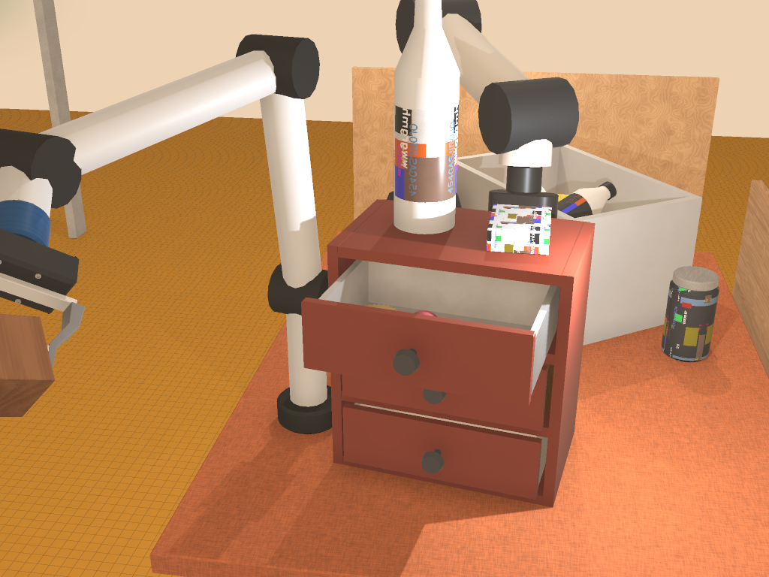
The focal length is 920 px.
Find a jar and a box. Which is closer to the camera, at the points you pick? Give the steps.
Jar: pixel (690, 313), depth ≈ 140.1 cm
Box: pixel (519, 229), depth ≈ 103.6 cm
Depths: 103.6 < 140.1
Closer: box
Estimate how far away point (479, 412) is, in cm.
107.6
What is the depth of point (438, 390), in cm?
95.2
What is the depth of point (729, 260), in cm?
398.9
